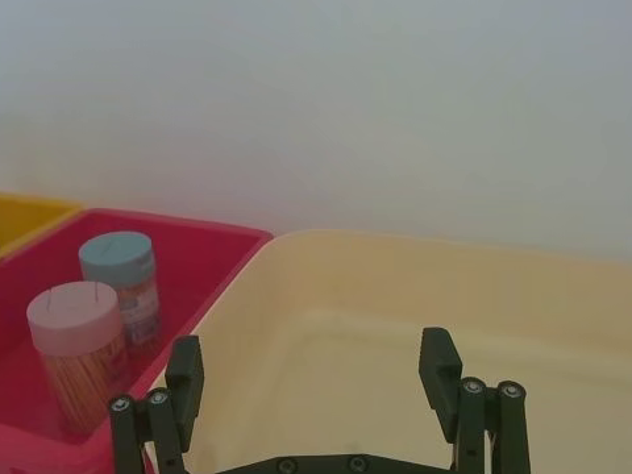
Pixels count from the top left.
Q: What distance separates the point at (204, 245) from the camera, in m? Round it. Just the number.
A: 0.42
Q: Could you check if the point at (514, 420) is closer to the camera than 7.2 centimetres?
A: No.
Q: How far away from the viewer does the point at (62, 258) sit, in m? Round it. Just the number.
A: 0.41
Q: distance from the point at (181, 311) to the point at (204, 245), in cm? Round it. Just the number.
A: 6
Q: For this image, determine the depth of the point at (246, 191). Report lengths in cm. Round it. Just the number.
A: 45
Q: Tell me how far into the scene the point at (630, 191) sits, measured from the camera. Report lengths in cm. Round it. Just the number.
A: 38
